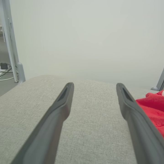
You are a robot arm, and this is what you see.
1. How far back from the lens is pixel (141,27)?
0.529 m.
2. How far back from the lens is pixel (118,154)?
0.183 m.
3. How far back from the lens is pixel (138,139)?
0.057 m.
